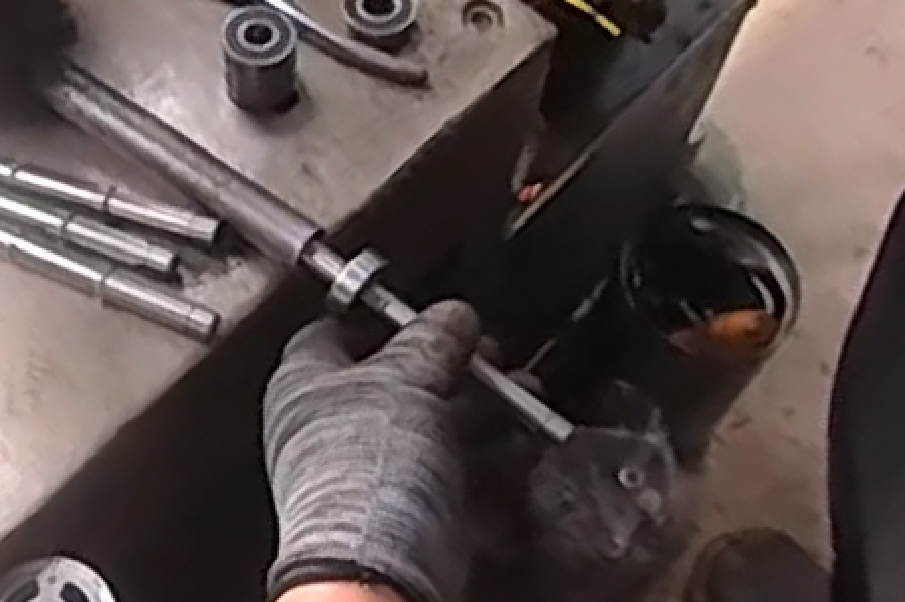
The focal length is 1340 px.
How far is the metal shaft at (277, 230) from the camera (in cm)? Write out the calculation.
Edge pixels: (50, 84), (571, 424)
Real size: about 24.9 cm
Size in pixels = sqrt((571 - 50)^2 + (424 - 84)^2) = 622 px
Distance = focal length * real size / size in pixels = 1340 * 24.9 / 622 = 53.6 cm
